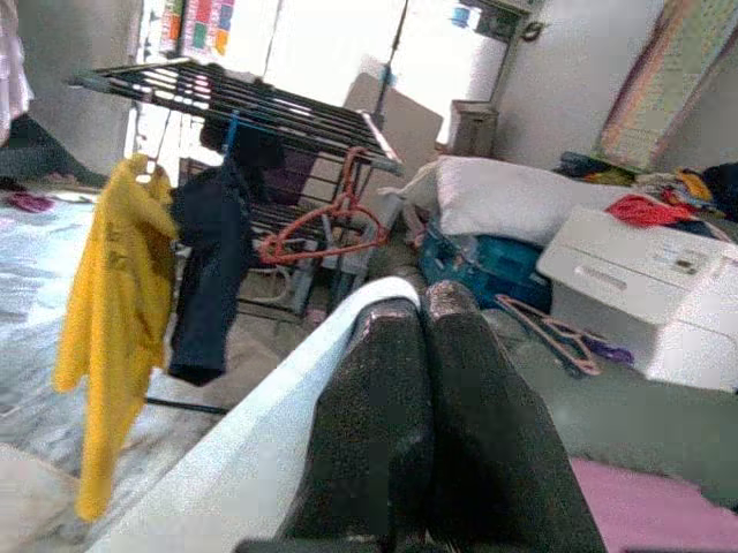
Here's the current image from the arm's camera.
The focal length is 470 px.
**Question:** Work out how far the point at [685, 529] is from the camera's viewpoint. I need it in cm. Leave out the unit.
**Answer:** 72.5

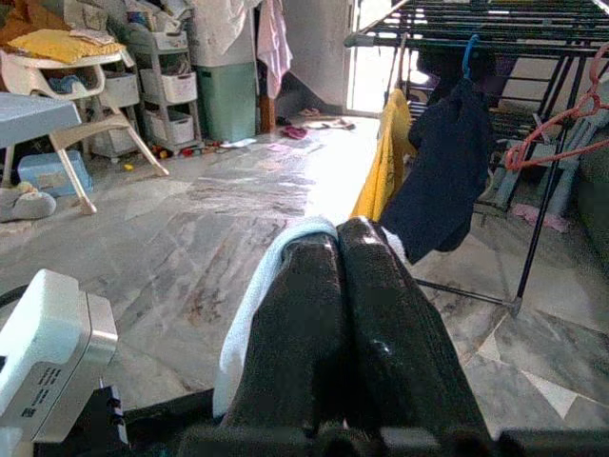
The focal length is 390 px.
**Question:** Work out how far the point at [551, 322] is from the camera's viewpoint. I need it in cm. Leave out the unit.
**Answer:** 119.6

